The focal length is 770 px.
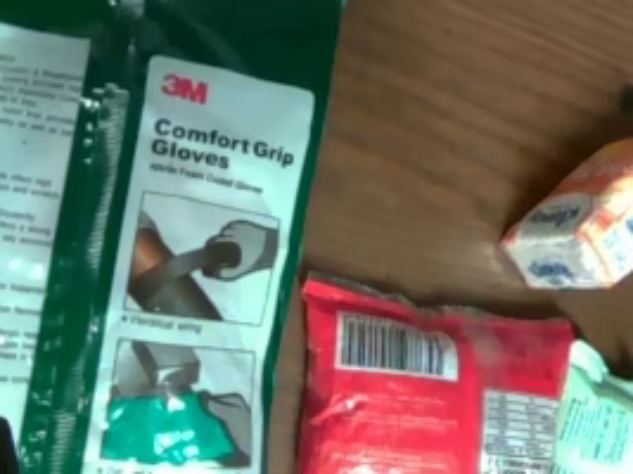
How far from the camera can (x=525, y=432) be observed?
0.276 metres

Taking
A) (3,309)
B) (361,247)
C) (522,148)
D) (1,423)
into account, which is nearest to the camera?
(1,423)

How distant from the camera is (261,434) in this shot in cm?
26.9

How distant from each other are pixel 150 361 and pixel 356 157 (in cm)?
10.8

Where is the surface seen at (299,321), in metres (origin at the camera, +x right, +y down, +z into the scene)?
(-0.006, 0.030, 0.283)

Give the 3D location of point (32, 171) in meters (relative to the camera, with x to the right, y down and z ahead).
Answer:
(-0.090, -0.021, 0.245)

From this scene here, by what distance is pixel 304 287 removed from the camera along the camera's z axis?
0.280 meters

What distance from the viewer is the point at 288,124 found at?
0.275 metres

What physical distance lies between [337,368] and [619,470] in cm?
12.3

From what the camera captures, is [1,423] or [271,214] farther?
[271,214]

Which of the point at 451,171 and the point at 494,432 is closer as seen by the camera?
the point at 494,432

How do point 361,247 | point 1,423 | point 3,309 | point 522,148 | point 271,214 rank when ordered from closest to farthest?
point 1,423
point 3,309
point 271,214
point 361,247
point 522,148

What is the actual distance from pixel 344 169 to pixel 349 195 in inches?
0.40

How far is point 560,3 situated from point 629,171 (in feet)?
0.306

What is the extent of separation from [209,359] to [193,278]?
27 mm

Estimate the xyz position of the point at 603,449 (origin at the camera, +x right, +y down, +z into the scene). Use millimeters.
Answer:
(111, 82, 299)

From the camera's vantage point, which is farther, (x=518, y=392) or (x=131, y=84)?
(x=518, y=392)

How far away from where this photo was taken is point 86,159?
0.250 metres

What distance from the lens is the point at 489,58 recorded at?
1.047 ft

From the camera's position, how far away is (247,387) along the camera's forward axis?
0.267 metres

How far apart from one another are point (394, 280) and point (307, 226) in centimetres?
4.2

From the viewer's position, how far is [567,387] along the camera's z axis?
0.983 feet

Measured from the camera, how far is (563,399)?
298 millimetres
